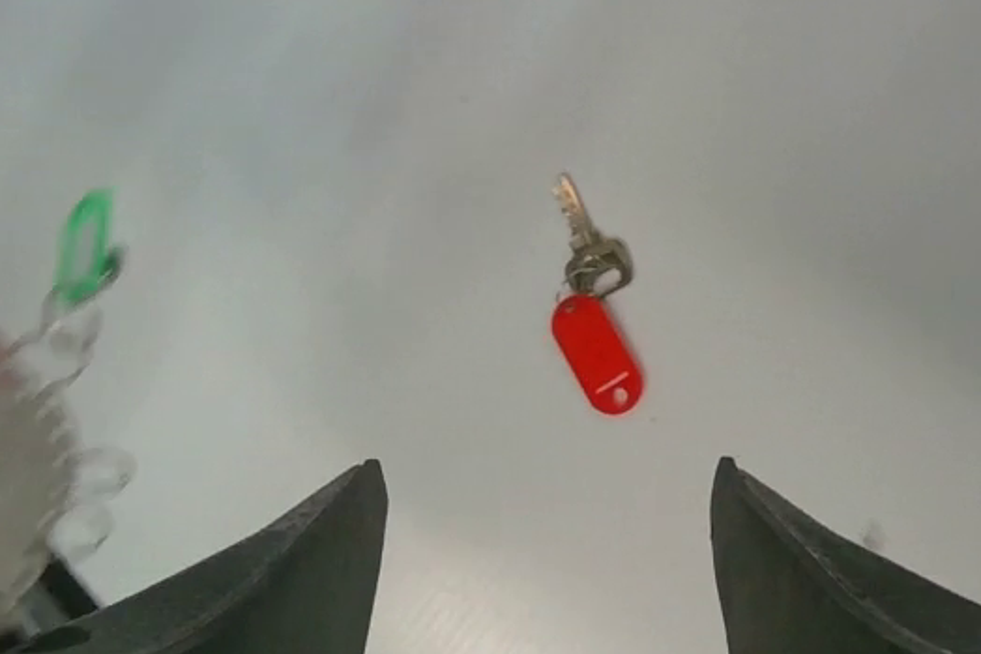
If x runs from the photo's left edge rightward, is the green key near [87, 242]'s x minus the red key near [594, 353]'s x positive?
No.
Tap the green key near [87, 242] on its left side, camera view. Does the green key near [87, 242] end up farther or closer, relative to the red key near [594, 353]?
Closer.
